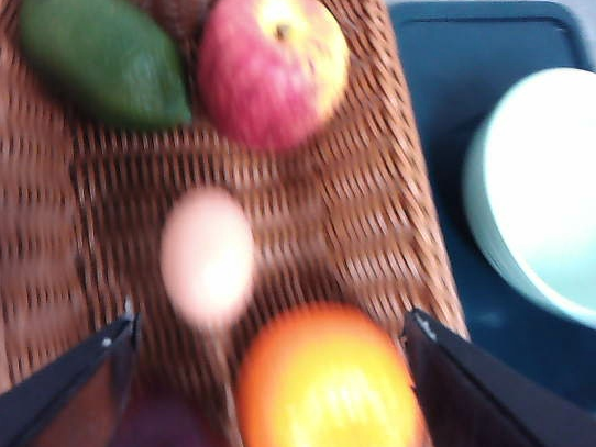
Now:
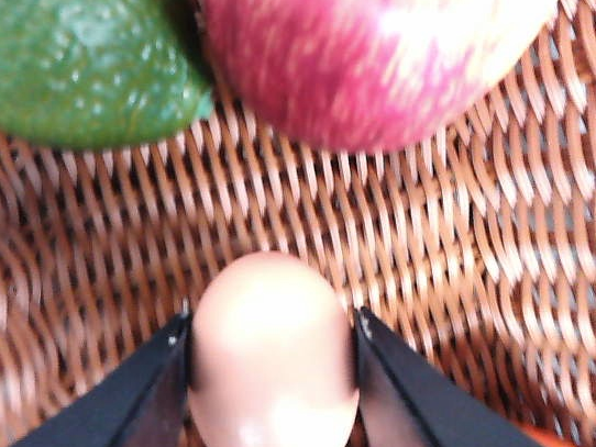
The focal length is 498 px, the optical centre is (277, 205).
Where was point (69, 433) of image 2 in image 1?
on the gripper
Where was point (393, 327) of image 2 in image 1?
[275, 268]
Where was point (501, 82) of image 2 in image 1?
[334, 132]
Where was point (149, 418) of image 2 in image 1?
on the gripper
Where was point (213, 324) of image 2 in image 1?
[180, 214]
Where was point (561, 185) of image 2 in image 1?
[360, 184]
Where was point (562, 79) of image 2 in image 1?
[358, 130]
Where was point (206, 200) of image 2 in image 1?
[174, 179]
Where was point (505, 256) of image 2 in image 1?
[338, 228]
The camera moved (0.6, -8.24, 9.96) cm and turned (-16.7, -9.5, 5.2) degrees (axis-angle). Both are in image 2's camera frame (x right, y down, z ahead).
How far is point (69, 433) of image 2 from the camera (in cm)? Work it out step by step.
In image 1: it moves with the camera, so can't triangulate
Depth by eye: about 7.5 cm
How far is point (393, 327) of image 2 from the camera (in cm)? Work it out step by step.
In image 1: (275, 268)
Lens distortion: small
With the camera's turn undone = (275, 268) rotated by (16.7, 9.5, -5.2) degrees = (358, 118)
Shift in y = 118 - 327 = -209 px
Pixels from centre = 118 - 205 = -87 px
Depth = (focal length * move down - pixels from centre * move ahead) / shift = (498 * (-8.24) - (-87) * 9.96) / (-209) = (-4103.52 - (-866.52)) / (-209) = -3237 / (-209) = 15.5 cm
